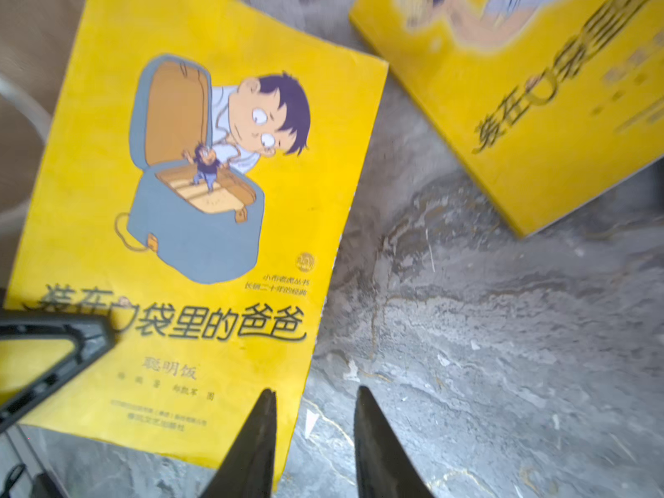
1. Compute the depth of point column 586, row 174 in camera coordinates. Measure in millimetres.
approximately 139 millimetres
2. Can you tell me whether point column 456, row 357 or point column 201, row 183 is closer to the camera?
point column 201, row 183
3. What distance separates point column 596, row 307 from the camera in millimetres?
approximately 143 millimetres
